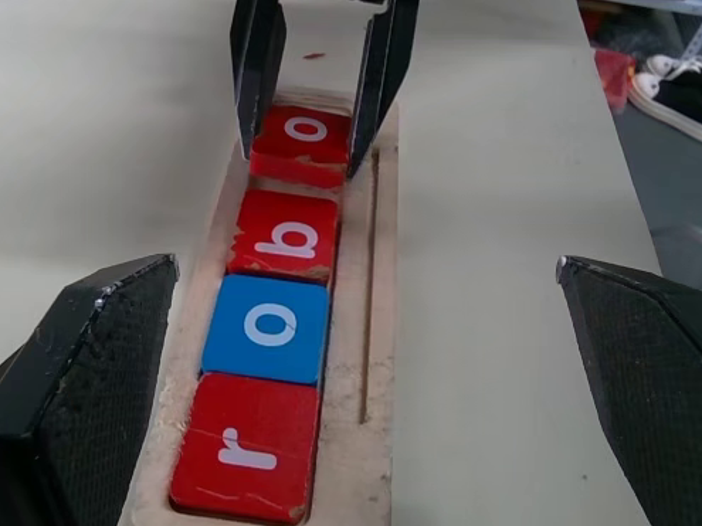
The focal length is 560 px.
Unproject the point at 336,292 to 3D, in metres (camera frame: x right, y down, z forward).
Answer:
(-0.004, 0.009, 0.169)

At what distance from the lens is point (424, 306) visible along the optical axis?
6.91 inches

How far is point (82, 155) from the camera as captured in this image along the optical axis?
0.20 metres

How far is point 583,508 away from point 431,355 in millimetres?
53

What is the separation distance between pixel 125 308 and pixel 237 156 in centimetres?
13.0

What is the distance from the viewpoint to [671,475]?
2.93 inches

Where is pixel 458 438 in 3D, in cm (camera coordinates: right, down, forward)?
(2.8, 4.6, 15.2)

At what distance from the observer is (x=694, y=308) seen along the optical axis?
76 millimetres

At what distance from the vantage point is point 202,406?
0.457 feet

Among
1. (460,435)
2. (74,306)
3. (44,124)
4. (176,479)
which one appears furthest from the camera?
(44,124)

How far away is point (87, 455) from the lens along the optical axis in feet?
0.22

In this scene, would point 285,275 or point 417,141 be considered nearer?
point 285,275

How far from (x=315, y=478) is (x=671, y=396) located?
0.287 ft

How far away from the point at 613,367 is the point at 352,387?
3.05 inches

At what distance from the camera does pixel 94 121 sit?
209 millimetres

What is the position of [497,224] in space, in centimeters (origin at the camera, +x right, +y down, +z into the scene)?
(5.1, -1.4, 20.0)

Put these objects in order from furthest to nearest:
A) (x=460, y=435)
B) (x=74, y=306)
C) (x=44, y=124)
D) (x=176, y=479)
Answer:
(x=44, y=124), (x=460, y=435), (x=176, y=479), (x=74, y=306)

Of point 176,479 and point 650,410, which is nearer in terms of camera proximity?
point 650,410

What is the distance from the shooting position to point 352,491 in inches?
5.39

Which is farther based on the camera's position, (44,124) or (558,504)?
(44,124)

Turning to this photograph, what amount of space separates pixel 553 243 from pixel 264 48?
0.12m

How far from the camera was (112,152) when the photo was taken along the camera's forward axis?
0.20 m
